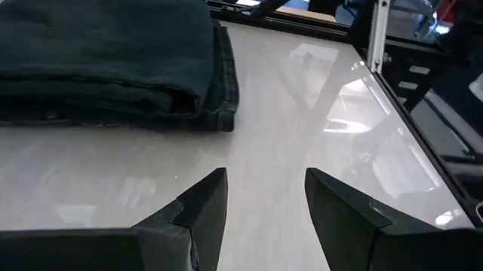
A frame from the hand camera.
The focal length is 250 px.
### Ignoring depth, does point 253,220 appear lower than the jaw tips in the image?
Yes.

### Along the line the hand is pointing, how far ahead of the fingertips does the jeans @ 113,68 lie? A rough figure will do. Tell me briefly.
I'd say 13cm.

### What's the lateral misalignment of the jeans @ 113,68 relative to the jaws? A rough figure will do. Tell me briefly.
Approximately 13cm to the left.

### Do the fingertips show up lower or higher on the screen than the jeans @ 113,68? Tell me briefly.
In the image, the fingertips appear lower than the jeans @ 113,68.

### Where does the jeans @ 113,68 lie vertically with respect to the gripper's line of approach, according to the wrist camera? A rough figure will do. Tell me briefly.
4cm up.

